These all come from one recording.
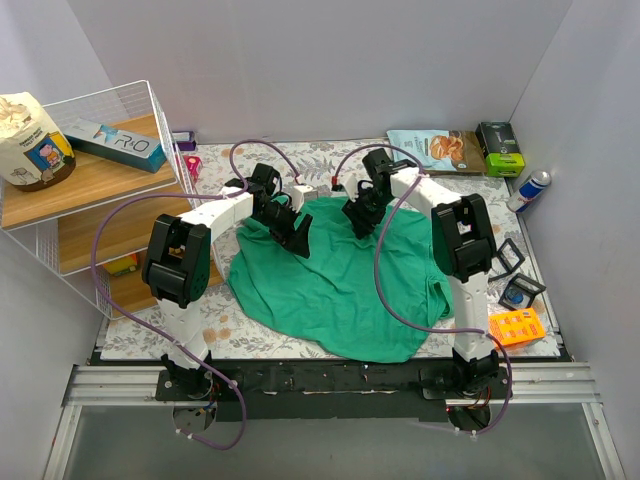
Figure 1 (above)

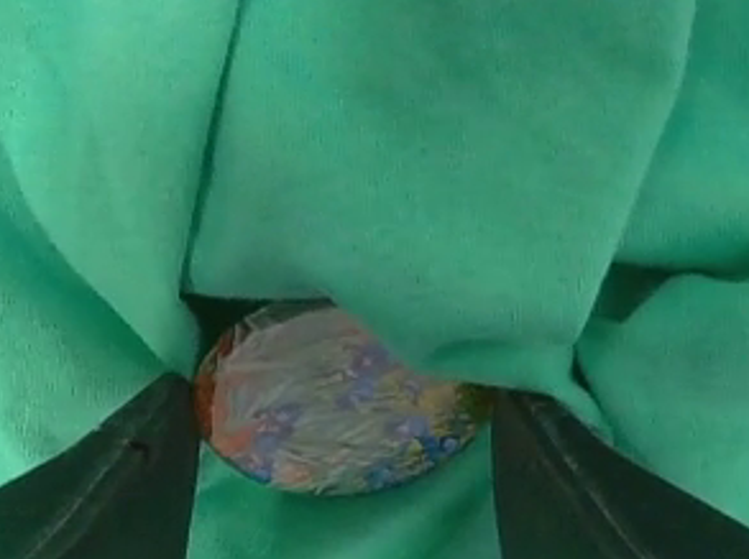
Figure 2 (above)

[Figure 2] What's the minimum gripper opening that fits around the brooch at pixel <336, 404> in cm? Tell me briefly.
Approximately 3.6 cm.
